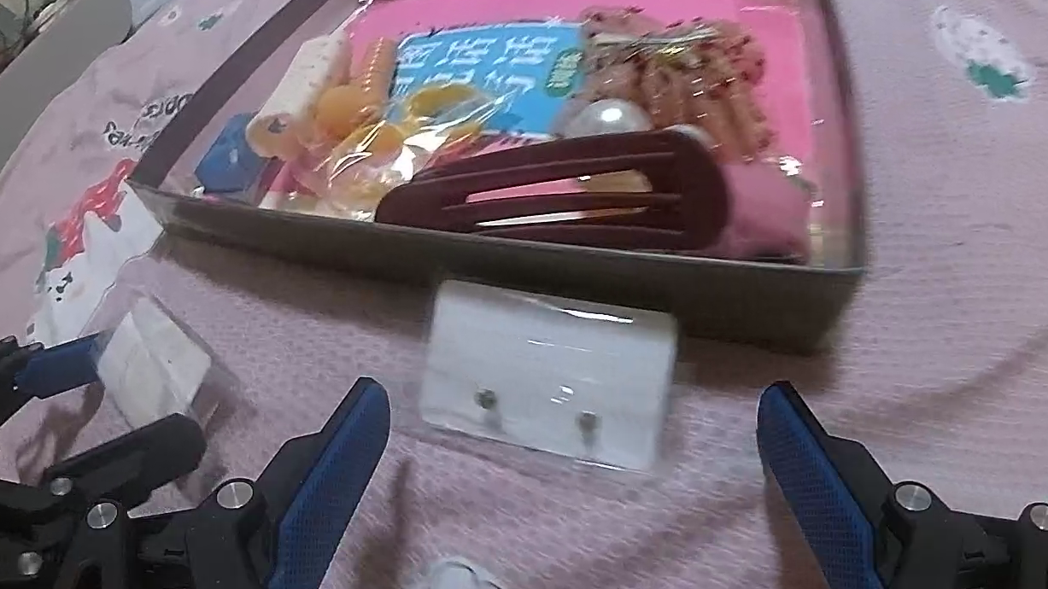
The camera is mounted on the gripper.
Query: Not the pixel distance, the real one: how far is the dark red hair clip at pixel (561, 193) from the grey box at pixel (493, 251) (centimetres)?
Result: My estimate is 2.9 centimeters.
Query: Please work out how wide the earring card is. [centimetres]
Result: My estimate is 3.9 centimeters.
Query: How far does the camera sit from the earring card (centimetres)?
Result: It's about 12.8 centimeters away.
